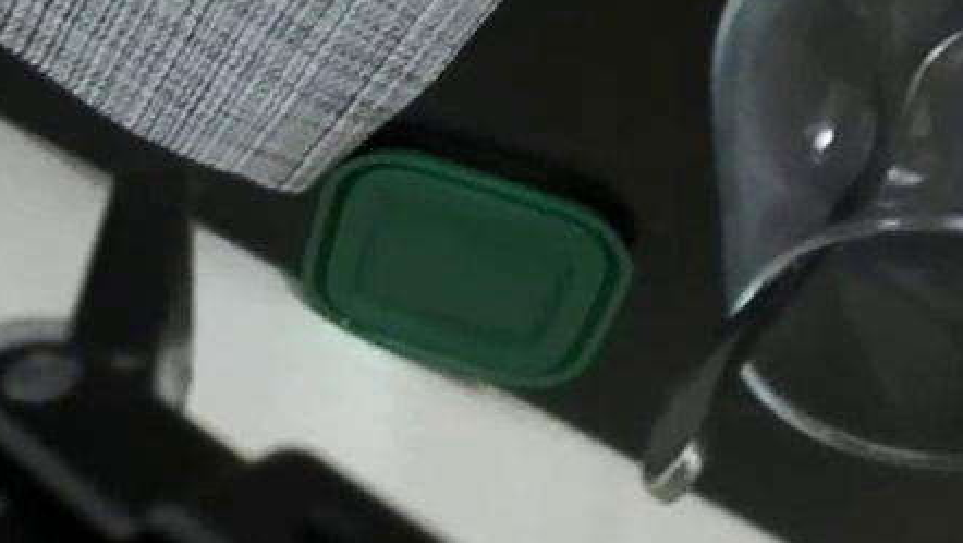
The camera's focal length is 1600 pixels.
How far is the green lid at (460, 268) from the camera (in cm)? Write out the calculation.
Physical size ≈ 8.7 cm
Edge pixels: (317, 221), (611, 319)
Size in pixels = √((611 - 317)² + (319 - 221)²) = 310 px
Depth = focal length × physical size / size in pixels = 1600 × 8.7 / 310 = 44.9 cm
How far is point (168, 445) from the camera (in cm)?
10.5
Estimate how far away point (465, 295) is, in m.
0.464
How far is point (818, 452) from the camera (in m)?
0.477
